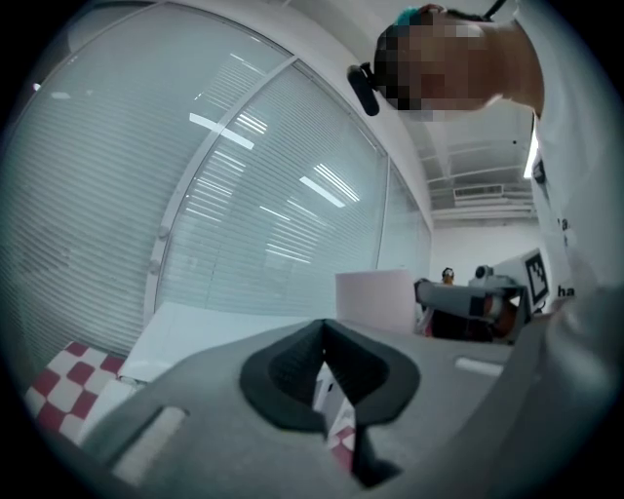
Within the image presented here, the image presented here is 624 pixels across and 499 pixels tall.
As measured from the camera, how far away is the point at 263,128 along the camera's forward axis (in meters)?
0.557

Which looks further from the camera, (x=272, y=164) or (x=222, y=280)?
(x=272, y=164)

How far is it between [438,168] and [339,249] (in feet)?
10.590

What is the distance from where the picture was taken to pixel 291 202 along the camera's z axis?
66.9 cm

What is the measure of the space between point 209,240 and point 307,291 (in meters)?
0.497

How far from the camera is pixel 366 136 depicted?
1.103 metres

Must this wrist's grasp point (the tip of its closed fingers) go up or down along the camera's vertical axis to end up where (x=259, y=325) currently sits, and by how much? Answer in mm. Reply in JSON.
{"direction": "down", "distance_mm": 238}

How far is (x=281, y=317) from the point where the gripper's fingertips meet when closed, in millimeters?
578

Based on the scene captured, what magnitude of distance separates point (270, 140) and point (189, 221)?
50.1 centimetres

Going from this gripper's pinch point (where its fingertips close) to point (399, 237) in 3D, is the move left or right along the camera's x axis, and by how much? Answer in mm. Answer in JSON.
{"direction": "right", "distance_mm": 910}

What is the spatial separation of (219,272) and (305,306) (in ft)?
1.418

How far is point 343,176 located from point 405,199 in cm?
118.8

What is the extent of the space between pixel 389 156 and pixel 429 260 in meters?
2.360

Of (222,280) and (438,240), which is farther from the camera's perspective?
(438,240)

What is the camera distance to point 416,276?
1948 millimetres

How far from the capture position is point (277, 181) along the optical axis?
0.622 metres

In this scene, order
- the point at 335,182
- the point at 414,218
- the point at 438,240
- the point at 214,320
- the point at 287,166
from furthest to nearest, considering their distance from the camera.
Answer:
1. the point at 438,240
2. the point at 414,218
3. the point at 335,182
4. the point at 287,166
5. the point at 214,320

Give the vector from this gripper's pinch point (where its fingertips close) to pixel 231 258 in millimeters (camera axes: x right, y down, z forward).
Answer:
(-317, -14, 403)

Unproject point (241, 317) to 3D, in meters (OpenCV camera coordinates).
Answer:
(-0.257, 0.247, 0.467)

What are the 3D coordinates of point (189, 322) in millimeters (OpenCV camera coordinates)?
(-379, 227, 343)

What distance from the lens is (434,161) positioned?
2.159m

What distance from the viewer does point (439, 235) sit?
270.1cm

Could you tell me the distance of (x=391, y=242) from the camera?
4.278 ft

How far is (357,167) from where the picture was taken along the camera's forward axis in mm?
990

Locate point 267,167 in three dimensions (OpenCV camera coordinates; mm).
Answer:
(-203, -361, 589)

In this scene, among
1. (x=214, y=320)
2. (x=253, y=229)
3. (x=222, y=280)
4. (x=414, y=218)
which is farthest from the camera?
(x=414, y=218)

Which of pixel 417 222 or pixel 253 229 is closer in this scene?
pixel 253 229
